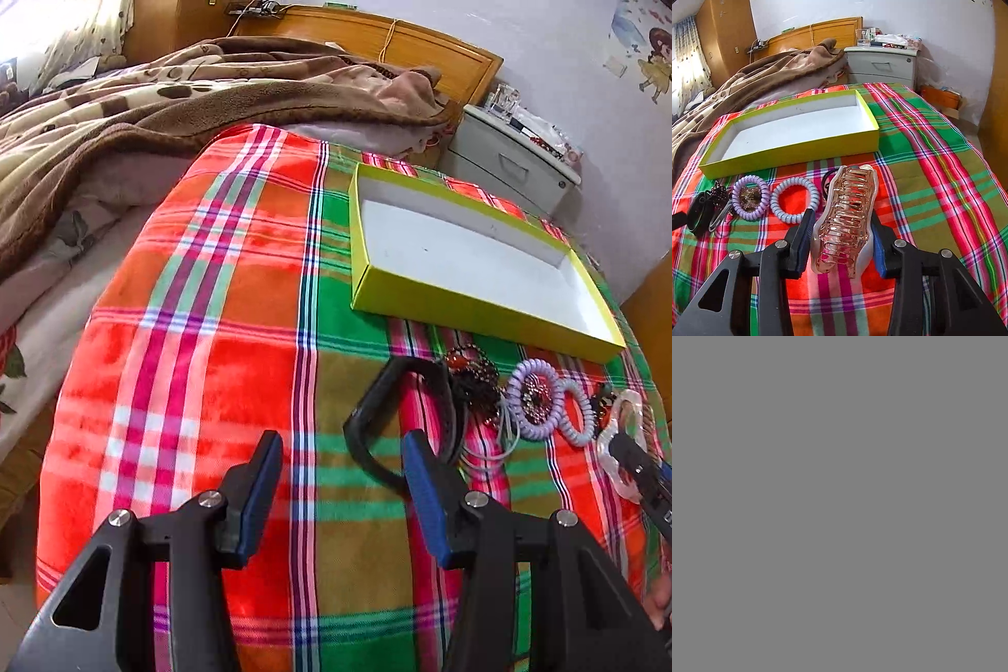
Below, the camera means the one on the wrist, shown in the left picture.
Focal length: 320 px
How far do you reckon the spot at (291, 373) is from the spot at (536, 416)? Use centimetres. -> 15.5 cm
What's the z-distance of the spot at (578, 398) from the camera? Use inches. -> 7.5 in
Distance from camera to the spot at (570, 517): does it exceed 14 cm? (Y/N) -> N
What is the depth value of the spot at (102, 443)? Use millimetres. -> 104 mm
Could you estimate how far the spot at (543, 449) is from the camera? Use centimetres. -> 16.1 cm
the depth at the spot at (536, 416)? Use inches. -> 6.7 in
